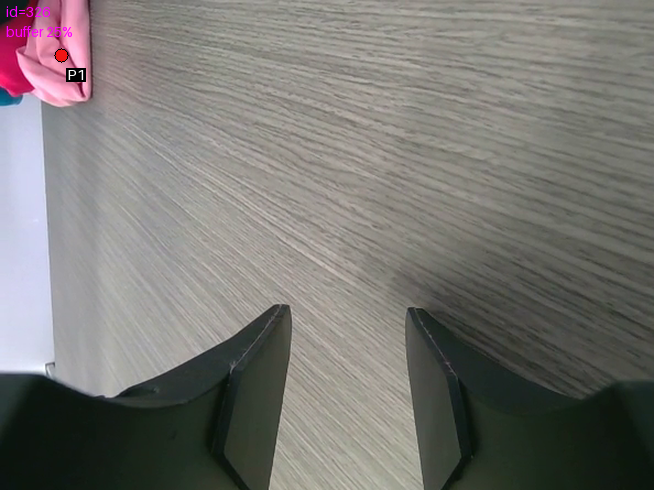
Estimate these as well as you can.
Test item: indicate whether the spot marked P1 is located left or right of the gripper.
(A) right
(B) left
(B)
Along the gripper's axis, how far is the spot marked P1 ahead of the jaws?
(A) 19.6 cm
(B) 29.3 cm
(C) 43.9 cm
(B)
